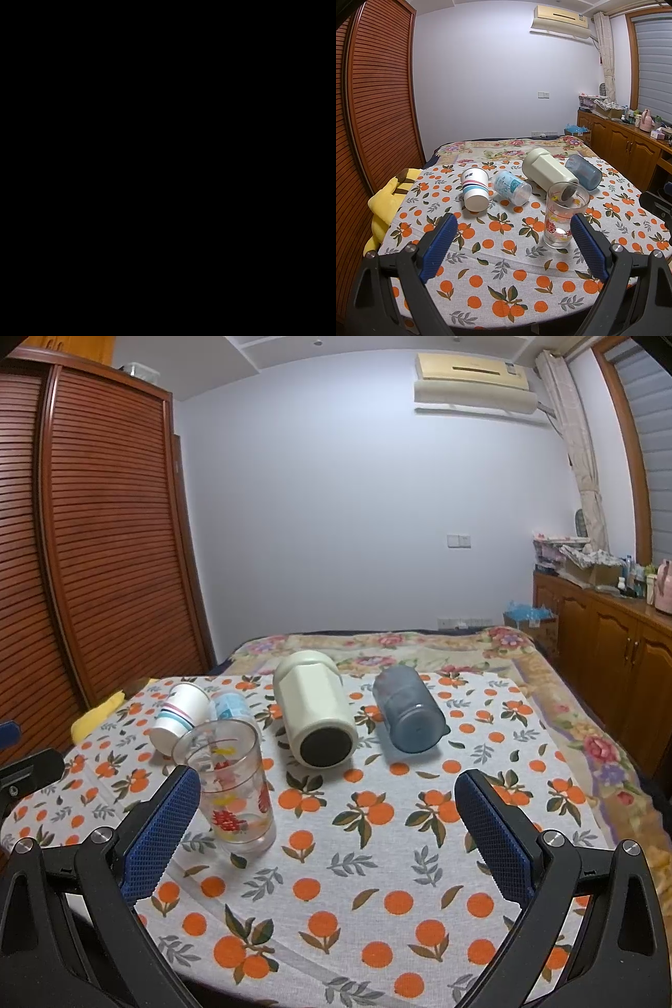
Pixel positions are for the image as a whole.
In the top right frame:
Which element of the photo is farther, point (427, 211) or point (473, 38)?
point (473, 38)

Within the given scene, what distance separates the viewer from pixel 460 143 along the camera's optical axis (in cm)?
144.9

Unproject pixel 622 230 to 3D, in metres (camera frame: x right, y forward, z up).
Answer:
(0.247, 0.246, -0.131)

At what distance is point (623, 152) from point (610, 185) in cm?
135.8

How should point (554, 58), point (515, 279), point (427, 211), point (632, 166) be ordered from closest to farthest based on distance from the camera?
1. point (515, 279)
2. point (427, 211)
3. point (632, 166)
4. point (554, 58)

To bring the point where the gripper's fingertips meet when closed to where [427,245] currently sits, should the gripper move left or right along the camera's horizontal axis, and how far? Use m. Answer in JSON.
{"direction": "left", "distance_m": 0.052}

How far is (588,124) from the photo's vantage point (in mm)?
1950

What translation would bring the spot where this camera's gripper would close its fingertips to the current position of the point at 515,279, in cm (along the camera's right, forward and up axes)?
(0.6, 6.5, -12.8)

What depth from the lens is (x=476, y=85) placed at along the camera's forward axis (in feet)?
6.359

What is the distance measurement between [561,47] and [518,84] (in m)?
0.925

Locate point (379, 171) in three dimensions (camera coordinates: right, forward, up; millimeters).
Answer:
(-683, 672, -15)

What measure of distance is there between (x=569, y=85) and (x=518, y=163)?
2.148 m

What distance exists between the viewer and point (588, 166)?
378 mm

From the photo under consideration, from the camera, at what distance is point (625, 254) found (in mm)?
55

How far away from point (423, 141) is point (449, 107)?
2.195 ft

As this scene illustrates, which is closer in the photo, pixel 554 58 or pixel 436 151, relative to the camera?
pixel 436 151

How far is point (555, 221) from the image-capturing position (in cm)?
21.0

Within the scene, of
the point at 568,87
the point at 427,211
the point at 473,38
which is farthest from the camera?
the point at 568,87

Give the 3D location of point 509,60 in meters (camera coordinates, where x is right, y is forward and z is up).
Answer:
(0.053, 1.803, 1.464)

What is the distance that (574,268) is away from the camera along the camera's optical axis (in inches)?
7.79

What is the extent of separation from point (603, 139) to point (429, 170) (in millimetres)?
1911

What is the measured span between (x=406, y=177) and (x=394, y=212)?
0.213 metres

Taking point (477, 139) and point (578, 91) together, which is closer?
point (477, 139)

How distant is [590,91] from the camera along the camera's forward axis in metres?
2.064

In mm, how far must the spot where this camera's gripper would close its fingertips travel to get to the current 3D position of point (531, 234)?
172

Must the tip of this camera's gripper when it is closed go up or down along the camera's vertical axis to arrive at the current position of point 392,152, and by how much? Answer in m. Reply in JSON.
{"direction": "up", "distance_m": 0.138}

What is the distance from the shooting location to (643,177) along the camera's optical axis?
3.529 ft
